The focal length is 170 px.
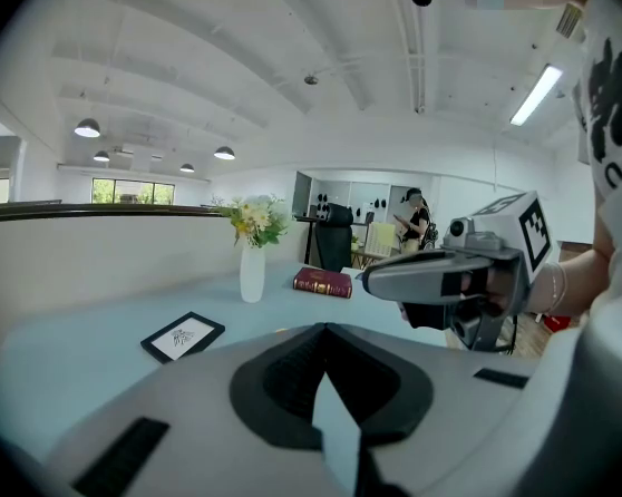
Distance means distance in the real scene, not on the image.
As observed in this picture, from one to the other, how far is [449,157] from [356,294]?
3.164m

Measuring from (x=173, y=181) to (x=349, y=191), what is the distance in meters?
5.739

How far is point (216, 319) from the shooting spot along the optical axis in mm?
389

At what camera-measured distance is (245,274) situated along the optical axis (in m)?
0.476

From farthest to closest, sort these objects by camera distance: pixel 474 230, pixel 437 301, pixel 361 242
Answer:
pixel 361 242 → pixel 474 230 → pixel 437 301

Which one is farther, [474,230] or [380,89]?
[380,89]

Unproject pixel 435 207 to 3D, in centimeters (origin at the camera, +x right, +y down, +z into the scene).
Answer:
(220.2, -71.2, 249.6)

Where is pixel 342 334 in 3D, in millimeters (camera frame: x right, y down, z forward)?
(18, 50, 91)

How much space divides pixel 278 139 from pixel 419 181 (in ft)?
12.216

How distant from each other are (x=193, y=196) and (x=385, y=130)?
609.9cm

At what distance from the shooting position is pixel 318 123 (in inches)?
129.72

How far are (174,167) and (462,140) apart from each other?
7.673m

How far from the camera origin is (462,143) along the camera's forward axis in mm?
1962

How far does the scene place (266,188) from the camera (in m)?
4.334

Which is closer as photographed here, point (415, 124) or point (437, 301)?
point (437, 301)

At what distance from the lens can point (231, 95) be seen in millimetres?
2681

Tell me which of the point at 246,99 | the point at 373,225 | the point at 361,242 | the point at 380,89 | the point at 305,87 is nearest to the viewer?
the point at 373,225

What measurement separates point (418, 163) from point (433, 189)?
2.072 feet

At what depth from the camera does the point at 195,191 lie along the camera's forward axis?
514.6cm

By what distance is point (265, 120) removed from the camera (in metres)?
3.716

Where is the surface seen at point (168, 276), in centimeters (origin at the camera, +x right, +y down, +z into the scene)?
(-48.3, 10.0, 47.9)

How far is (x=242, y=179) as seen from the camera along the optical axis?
4772 mm

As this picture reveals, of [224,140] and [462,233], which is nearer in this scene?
[462,233]
